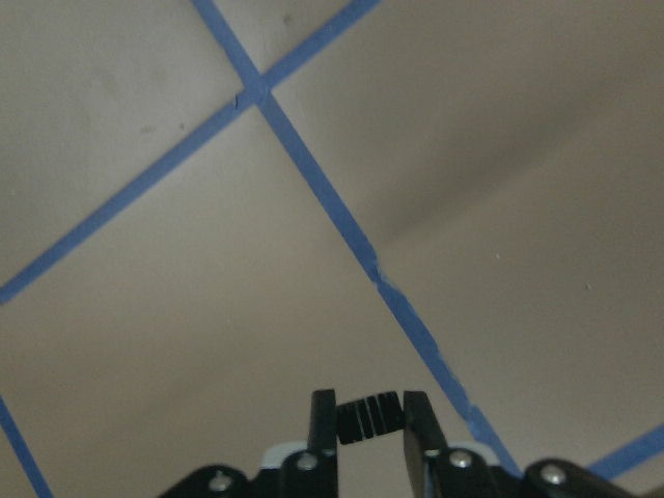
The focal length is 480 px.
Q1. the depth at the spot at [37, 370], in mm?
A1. 289 mm.

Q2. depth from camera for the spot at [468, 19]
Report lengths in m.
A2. 0.229 m.

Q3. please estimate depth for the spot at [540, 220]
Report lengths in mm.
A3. 221 mm.

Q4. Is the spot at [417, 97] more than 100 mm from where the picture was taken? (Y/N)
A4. Y.

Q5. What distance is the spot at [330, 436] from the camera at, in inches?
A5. 4.9 in.

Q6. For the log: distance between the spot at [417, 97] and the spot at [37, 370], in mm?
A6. 270 mm.

